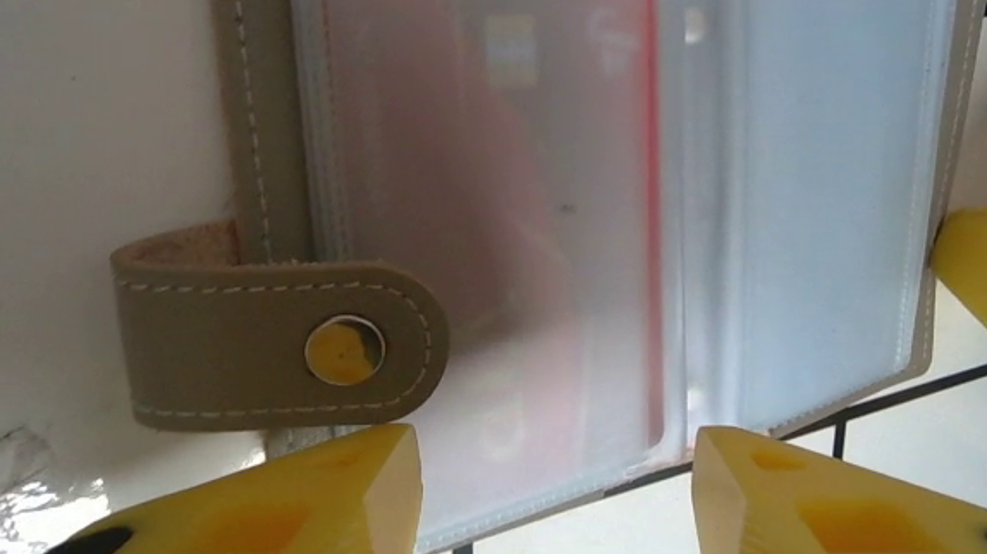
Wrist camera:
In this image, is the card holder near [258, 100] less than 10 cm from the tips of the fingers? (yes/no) Yes.
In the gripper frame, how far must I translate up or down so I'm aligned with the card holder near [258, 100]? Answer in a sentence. Shift 4.5 cm up.
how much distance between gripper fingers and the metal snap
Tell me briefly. My estimate: 3.3 cm.
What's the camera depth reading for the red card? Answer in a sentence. I'd say 10.7 cm.
